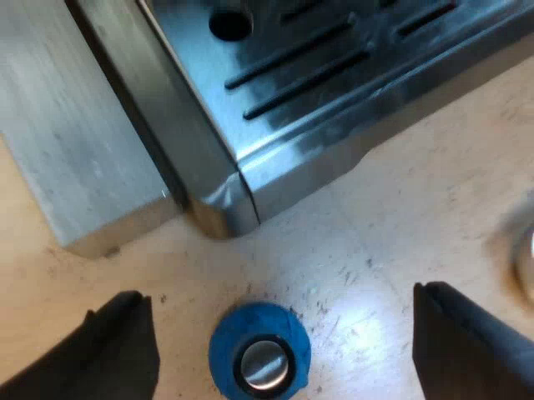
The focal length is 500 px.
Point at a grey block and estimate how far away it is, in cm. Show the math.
Pixel: (67, 142)
Endpoints: (12, 153), (113, 92)
Size in pixels = √((113 − 12)² + (153 − 92)²) = 118 px
Physical size ≈ 5.0 cm
Depth = focal length × physical size ÷ size in pixels = 500 × 5.0 ÷ 118 = 21.2 cm
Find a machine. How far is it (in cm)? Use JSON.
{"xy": [334, 83], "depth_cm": 22.8}
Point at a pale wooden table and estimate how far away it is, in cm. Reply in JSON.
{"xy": [400, 208], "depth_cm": 28.0}
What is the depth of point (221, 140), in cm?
22.1
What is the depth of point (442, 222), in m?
0.280
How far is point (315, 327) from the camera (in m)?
0.265
